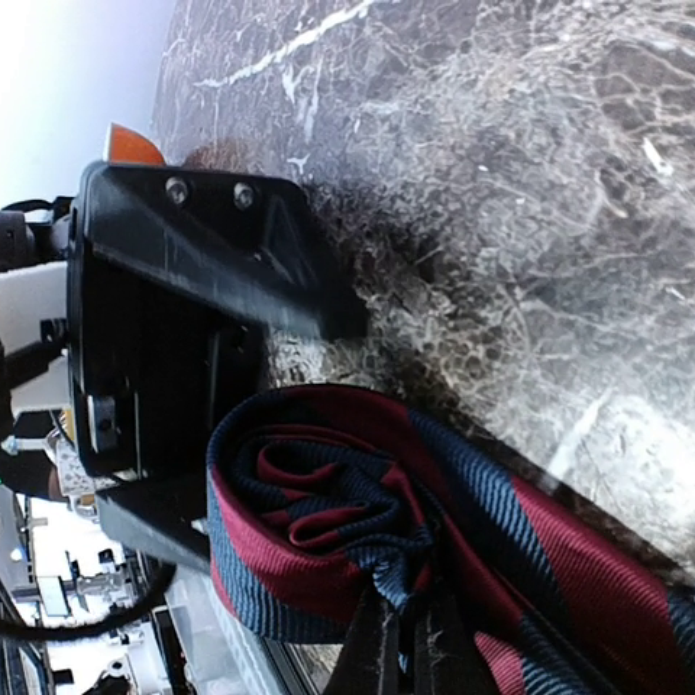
Along the tool's pointing axis, how far past the tip is the striped fabric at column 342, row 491 in cm?
1.2

which direction should the robot hand go, and how much, to face the striped fabric straight on
(Unit: cm) Use signs: + is right and up.
[-1.3, +2.0]

